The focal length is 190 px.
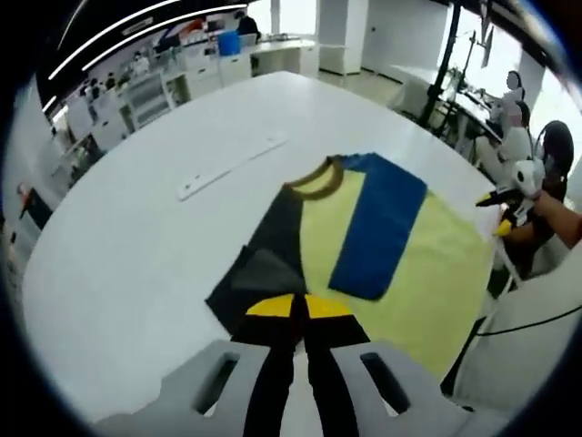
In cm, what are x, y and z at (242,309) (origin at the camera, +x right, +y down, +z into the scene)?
(-7.7, 12.8, 23.4)

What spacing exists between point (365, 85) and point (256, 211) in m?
3.704

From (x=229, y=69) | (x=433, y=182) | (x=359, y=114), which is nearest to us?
(x=433, y=182)

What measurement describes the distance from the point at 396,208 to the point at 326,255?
162mm

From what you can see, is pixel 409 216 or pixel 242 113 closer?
pixel 409 216

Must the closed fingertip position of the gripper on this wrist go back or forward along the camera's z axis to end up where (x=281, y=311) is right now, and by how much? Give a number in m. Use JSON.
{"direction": "back", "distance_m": 0.032}

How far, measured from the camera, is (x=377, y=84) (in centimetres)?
296.3

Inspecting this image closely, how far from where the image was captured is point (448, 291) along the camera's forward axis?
23.4 centimetres

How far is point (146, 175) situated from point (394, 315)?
618 mm

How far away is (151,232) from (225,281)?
19.5cm

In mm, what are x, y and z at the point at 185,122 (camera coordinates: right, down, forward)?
(-394, -325, 536)

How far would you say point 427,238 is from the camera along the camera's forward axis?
29.1 cm

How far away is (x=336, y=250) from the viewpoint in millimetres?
284

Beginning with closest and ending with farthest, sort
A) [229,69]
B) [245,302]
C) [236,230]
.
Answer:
[245,302] → [236,230] → [229,69]

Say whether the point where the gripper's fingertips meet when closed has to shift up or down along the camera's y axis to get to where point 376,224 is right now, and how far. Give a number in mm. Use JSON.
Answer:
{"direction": "up", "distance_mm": 35}

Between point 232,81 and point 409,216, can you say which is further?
point 232,81

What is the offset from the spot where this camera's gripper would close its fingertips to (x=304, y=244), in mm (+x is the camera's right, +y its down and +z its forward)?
(11, -7, 166)

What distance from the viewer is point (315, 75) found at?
2.484 meters

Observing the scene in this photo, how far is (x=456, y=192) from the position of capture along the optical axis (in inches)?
14.16

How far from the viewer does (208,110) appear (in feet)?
1.889

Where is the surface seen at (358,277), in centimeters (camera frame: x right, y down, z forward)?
(8.6, 8.8, 25.6)

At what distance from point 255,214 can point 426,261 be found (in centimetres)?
30.3

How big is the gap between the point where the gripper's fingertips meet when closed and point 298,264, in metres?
0.150

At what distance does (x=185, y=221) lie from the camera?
312 mm

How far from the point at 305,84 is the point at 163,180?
0.688m

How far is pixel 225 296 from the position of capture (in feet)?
0.799
